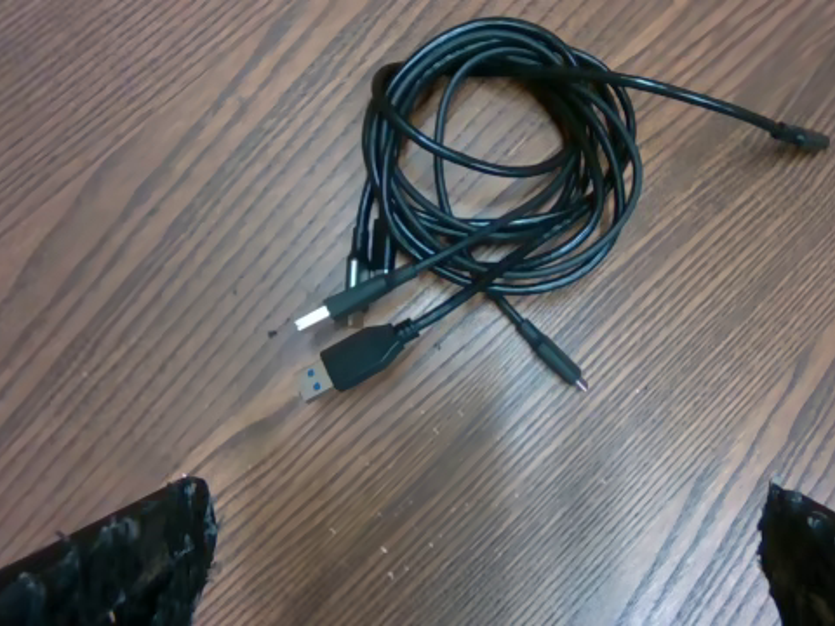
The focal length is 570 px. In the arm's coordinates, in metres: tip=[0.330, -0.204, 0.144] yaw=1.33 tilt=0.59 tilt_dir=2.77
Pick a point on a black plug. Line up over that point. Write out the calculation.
Black plug: at (357, 362)
Spot straight below the gripper: (464, 437)
Offset right in the picture: about -0.040 m
Offset up in the picture: about 0.030 m
Picture right, in the arm's axes = (cos(yaw), sin(yaw)) = (cos(1.33), sin(1.33)) = (0.238, 0.971)
Picture up, in the arm's axes = (-sin(yaw), cos(yaw)) = (-0.971, 0.238)
Move = offset right * picture right + offset up * picture up = -0.040 * (0.238, 0.971) + 0.030 * (-0.971, 0.238) = (-0.039, -0.032) m
New position = tip + move = (0.330, -0.204) + (-0.039, -0.032) = (0.291, -0.236) m
Distance to move = sqrt((-0.039)^2 + (-0.032)^2) = 0.050 m
Lined up before moving (within 0.02 m)? 0.050 >= 0.02, so no
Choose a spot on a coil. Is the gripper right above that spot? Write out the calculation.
Coil: at (616, 192)
Spot straight below the gripper: (464, 437)
Offset right in the picture: about 0.062 m
Offset up in the picture: about 0.104 m
Picture right, in the arm's axes = (cos(yaw), sin(yaw)) = (cos(1.33), sin(1.33)) = (0.238, 0.971)
Picture up, in the arm's axes = (-sin(yaw), cos(yaw)) = (-0.971, 0.238)
Move = offset right * picture right + offset up * picture up = 0.062 * (0.238, 0.971) + 0.104 * (-0.971, 0.238) = (-0.086, 0.085) m
New position = tip + move = (0.330, -0.204) + (-0.086, 0.085) = (0.244, -0.119) m
Distance to move = sqrt((-0.086)^2 + 0.085^2) = 0.121 m
Lined up (within 0.02 m)? 0.121 >= 0.02, so no
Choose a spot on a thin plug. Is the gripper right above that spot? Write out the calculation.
Thin plug: at (561, 364)
Spot straight below the gripper: (464, 437)
Offset right in the picture: about 0.042 m
Offset up in the picture: about 0.032 m
Picture right, in the arm's axes = (cos(yaw), sin(yaw)) = (cos(1.33), sin(1.33)) = (0.238, 0.971)
Picture up, in the arm's axes = (-sin(yaw), cos(yaw)) = (-0.971, 0.238)
Move = offset right * picture right + offset up * picture up = 0.042 * (0.238, 0.971) + 0.032 * (-0.971, 0.238) = (-0.021, 0.048) m
New position = tip + move = (0.330, -0.204) + (-0.021, 0.048) = (0.309, -0.156) m
Distance to move = sqrt((-0.021)^2 + 0.048^2) = 0.052 m
Lined up (within 0.02 m)? 0.052 >= 0.02, so no
